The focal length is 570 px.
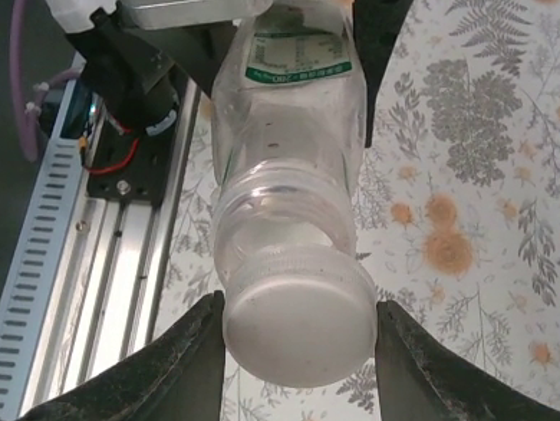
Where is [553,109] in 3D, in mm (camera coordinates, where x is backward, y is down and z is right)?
(-591, -107, 291)

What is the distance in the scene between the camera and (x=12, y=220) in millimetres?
525

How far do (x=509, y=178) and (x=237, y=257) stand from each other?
18.39 inches

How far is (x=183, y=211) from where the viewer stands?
532mm

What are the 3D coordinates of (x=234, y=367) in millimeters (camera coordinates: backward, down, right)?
(-470, 131, -38)

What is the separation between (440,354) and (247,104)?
12.4cm

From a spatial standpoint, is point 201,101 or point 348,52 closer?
point 348,52

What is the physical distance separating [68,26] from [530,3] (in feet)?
1.69

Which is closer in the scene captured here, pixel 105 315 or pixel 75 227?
pixel 105 315

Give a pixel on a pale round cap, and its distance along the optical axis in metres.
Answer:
(295, 316), 0.133 metres

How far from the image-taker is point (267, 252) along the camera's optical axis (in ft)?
0.46

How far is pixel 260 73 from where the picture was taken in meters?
0.20

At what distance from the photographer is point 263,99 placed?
0.648 feet

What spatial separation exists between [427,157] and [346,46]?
36.3 cm

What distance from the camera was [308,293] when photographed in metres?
0.13

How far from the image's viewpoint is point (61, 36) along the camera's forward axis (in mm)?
621

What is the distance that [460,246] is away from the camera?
1.707ft

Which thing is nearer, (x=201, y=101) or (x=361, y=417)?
(x=361, y=417)

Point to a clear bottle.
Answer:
(285, 141)
